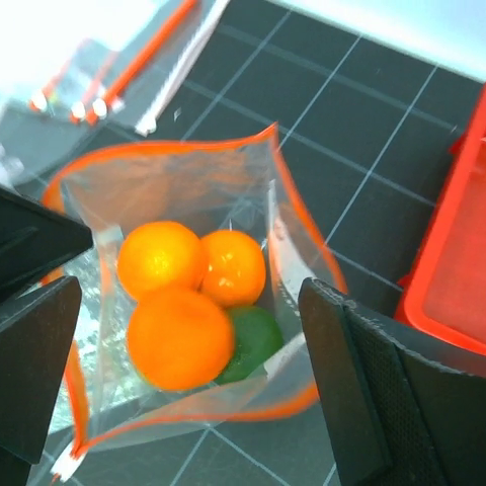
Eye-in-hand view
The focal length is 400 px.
Name the horizontal direction in the image that the food located at x=161, y=257 should be moved to align with the gripper.
Right.
Horizontally in the frame, is the hand to the right or left of the red tray located at x=467, y=274?
Left.
Would advancing the gripper 7.4 inches along its pointing direction leave the fingertips short of the point level with the red tray located at x=467, y=274? Write 1 for yes and 0 for no.
0
